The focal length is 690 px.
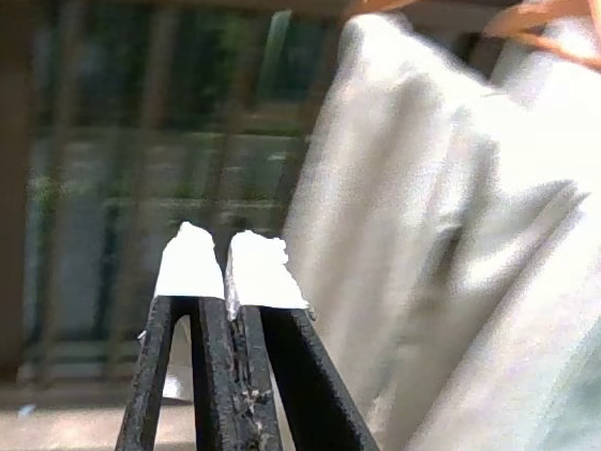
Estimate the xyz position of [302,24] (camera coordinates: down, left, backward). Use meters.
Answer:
(-0.270, 0.005, -0.982)

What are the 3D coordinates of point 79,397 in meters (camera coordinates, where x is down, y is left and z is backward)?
(0.324, 0.415, -1.234)

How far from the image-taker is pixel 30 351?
3.825ft

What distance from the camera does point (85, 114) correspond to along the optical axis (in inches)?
37.59

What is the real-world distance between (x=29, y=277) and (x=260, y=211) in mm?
394

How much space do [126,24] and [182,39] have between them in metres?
0.077

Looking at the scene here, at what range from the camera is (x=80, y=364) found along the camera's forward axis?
4.003 ft

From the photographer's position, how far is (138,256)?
112.6cm

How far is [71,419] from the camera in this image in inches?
47.62

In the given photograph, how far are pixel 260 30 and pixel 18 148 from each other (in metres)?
0.375

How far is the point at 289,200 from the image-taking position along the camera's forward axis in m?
1.152

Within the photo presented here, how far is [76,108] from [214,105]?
19.8 centimetres

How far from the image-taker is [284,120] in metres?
1.064

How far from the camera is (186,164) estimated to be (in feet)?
3.452

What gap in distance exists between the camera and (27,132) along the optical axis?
941mm

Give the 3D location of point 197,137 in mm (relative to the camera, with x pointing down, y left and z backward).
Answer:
(-129, 157, -1031)

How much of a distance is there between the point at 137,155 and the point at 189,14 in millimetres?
220

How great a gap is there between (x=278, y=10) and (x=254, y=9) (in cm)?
3.4
